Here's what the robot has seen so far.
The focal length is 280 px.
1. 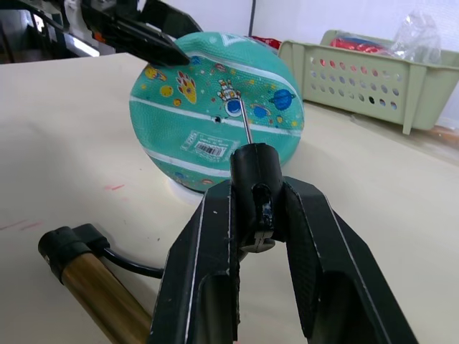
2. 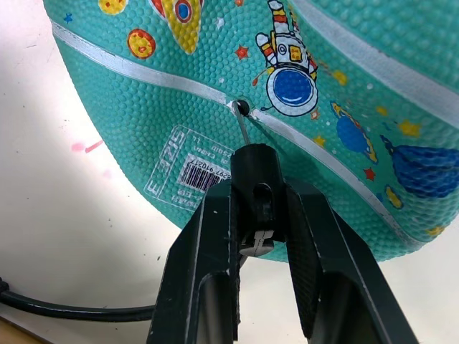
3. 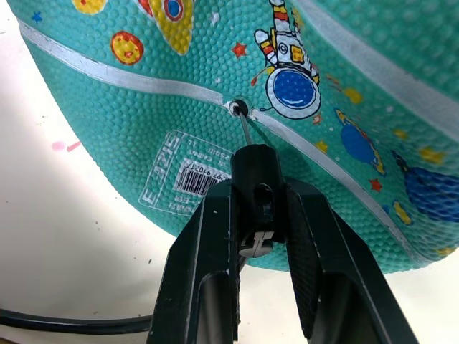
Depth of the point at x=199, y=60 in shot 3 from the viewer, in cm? Approximately 9.9 centimeters.
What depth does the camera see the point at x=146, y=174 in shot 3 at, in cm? Somewhere near 10.7 centimeters.
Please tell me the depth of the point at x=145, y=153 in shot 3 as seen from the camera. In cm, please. It's about 10.4 centimeters away.
